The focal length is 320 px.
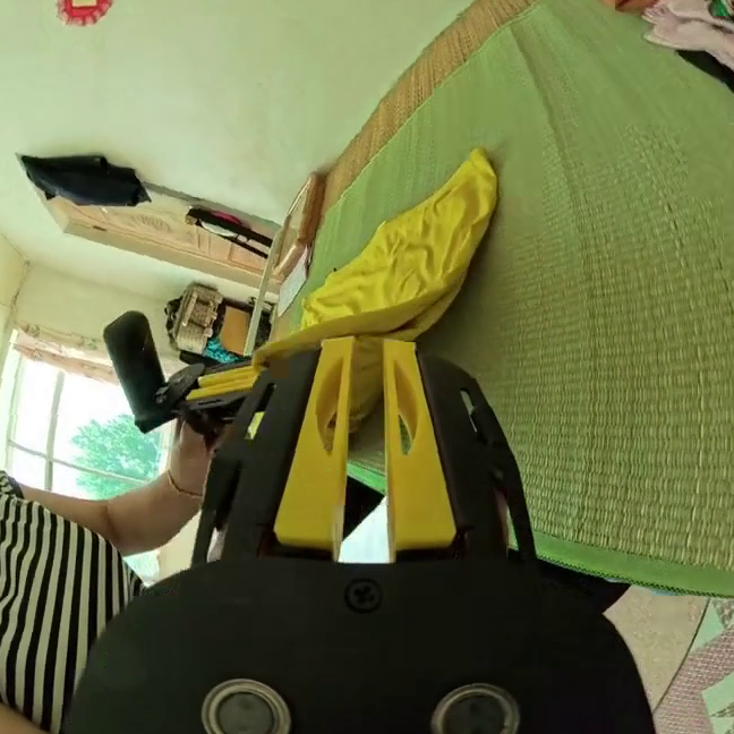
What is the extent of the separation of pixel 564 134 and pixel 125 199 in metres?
2.15

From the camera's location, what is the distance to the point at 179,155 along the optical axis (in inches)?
50.43

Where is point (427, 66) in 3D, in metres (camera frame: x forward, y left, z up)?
(0.693, -0.181, 0.897)

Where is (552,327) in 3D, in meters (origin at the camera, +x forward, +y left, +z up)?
(0.309, -0.198, 0.040)

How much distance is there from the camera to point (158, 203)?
1.72 m

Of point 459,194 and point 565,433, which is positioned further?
point 459,194

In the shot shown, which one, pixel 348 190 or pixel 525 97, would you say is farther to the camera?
pixel 348 190

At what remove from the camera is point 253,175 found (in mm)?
1459

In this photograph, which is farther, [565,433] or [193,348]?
[193,348]

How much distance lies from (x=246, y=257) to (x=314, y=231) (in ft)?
4.95

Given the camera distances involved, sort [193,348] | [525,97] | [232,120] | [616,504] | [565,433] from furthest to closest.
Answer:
[193,348] > [232,120] > [525,97] > [565,433] > [616,504]

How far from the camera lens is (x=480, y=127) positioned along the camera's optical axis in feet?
1.50

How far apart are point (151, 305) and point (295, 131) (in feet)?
10.83

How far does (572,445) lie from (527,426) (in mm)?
58

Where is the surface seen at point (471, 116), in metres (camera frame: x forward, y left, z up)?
(0.487, -0.203, 0.483)

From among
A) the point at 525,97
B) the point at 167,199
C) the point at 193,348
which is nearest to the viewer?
the point at 525,97

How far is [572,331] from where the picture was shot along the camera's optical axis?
0.940 ft

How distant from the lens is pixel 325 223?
1247 millimetres

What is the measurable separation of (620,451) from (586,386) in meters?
0.07

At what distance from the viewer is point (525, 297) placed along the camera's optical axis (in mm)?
350

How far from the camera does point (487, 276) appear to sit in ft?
1.34

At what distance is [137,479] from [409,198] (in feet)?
14.87

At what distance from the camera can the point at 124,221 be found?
2.02 metres
